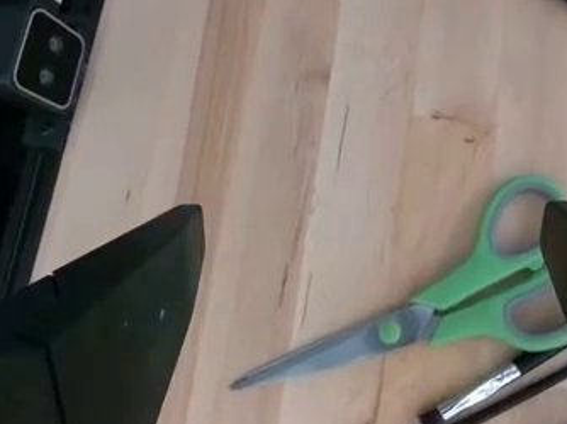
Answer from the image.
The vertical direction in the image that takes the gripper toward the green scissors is down.
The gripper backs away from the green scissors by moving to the left.
